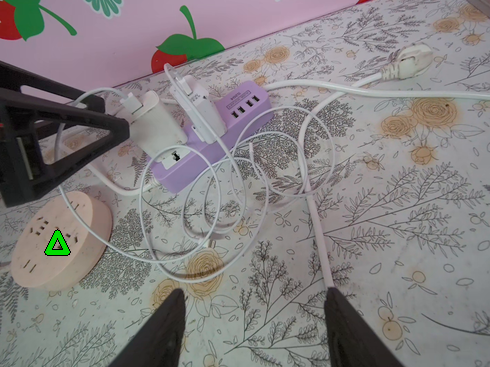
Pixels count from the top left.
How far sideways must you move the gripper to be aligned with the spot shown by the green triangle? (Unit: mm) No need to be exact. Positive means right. -214
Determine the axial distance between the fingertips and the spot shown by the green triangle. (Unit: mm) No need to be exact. 133
